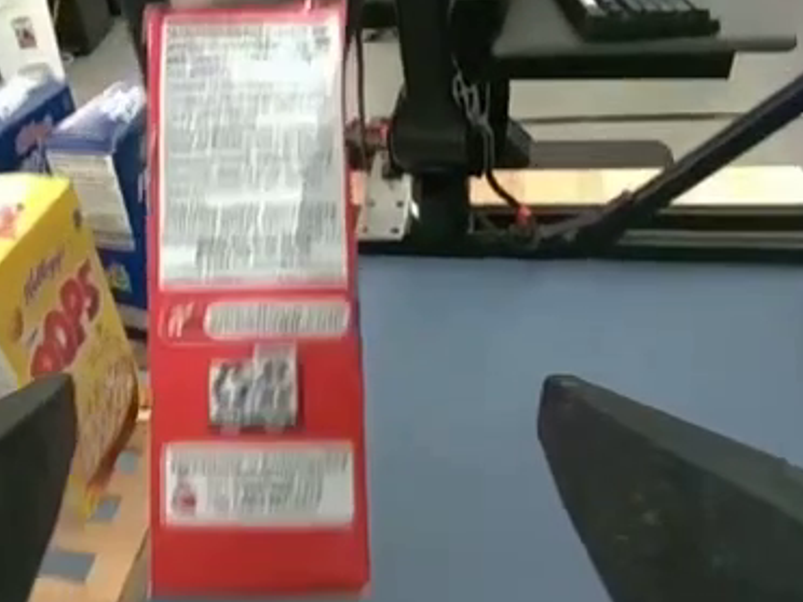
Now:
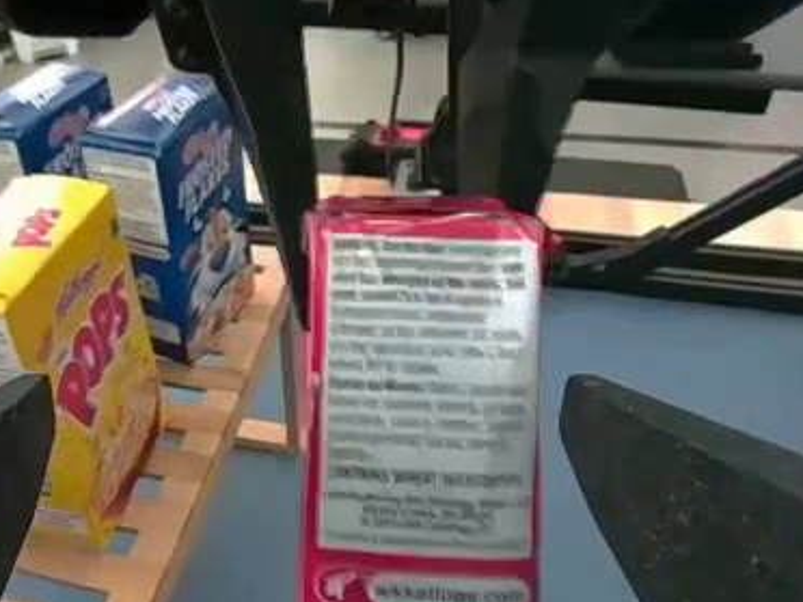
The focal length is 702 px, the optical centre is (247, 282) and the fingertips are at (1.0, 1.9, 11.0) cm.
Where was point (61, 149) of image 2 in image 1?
[28, 156]
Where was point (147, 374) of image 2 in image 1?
[121, 355]
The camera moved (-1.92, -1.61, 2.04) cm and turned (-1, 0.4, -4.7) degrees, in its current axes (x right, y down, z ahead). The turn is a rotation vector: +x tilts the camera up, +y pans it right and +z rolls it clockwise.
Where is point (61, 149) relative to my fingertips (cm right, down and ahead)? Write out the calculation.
In image 1: (28, 156)
Lens distortion: small
Corrected for the turn = (28, 156) rotated by (1, -0.4, 4.7) degrees = (33, 125)
Disparity in x = 33 - 61 = -28 px
Pixels from centre = 33 - 247 = -214 px
Depth = (focal length * move right - pixels from centre * move ahead) / disparity = (702 * (-1.92) - (-214) * 2.04) / (-28) = (-1347.84 - (-436.56)) / (-28) = -911.28 / (-28) = 32.5 cm
Right of the camera = (x - centre x) * depth / focal length = (61 - 247) * 32.5 / 702 = -8.6 cm
Down from the camera = (y - centre y) * depth / focal length = (149 - 282) * 32.5 / 702 = -6.2 cm
From the fingertips = (right, down, depth) - fingertips = (-8.6, -6.2, 32.5) - (1.0, 1.9, 11.0) = (-9.6, -8.1, 21.5) cm
Is that point where the fingertips would close? no
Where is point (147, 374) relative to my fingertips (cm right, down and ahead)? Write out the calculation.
In image 1: (121, 355)
Lens distortion: small
Corrected for the turn = (121, 355) rotated by (1, -0.4, 4.7) degrees = (111, 332)
Disparity in y = 332 - 374 = -42 px
Pixels from centre = 332 - 282 = 50 px
Depth = (focal length * move down - pixels from centre * move ahead) / disparity = (702 * (-1.61) - 50 * 2.04) / (-42) = (-1130.22 - 102) / (-42) = -1232.22 / (-42) = 29.3 cm
Right of the camera = (x - centre x) * depth / focal length = (147 - 247) * 29.3 / 702 = -4.2 cm
Down from the camera = (y - centre y) * depth / focal length = (374 - 282) * 29.3 / 702 = 3.8 cm
From the fingertips = (right, down, depth) - fingertips = (-4.2, 3.8, 29.3) - (1.0, 1.9, 11.0) = (-5.2, 1.9, 18.3) cm
Is that point where the fingertips would close? no
